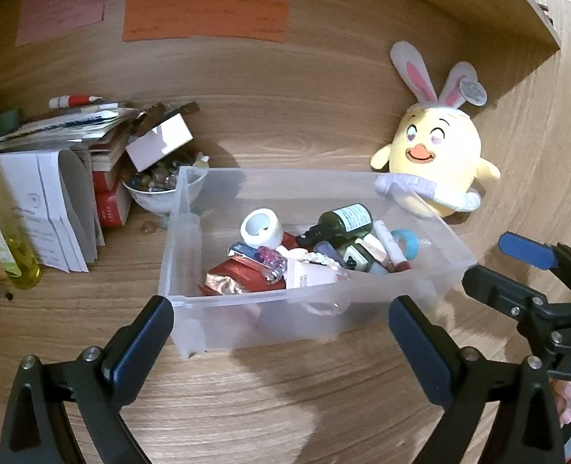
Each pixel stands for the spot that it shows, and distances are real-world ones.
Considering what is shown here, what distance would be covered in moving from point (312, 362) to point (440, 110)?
0.36 metres

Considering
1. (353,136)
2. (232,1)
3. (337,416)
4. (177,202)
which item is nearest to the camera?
(337,416)

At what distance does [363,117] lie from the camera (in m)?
0.38

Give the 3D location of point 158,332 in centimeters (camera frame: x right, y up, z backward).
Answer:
(-4.7, -3.7, -8.4)

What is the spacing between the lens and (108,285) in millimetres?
210

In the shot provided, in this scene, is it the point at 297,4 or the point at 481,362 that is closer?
the point at 481,362

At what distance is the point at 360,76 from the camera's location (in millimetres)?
337

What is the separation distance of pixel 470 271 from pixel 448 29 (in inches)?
18.21

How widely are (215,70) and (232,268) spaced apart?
0.25 meters

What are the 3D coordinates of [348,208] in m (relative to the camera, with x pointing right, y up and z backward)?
(0.069, 0.026, -0.282)

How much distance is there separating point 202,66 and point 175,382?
0.34 m

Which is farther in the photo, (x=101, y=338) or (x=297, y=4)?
(x=297, y=4)

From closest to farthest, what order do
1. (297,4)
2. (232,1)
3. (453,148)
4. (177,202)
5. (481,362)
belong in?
(481,362) → (177,202) → (232,1) → (297,4) → (453,148)

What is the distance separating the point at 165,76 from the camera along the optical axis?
0.862 feet

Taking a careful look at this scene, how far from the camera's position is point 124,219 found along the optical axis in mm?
266

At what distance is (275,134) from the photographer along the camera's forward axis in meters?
0.36

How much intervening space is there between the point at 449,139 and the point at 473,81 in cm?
14.6

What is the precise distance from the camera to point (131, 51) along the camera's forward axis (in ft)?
0.74

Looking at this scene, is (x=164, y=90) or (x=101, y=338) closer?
(x=101, y=338)

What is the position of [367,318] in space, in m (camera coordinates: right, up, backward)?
(0.069, -0.073, -0.206)

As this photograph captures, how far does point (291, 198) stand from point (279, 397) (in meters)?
0.21

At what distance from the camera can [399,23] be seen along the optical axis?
0.28 m

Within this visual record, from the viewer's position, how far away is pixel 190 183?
9.93 inches
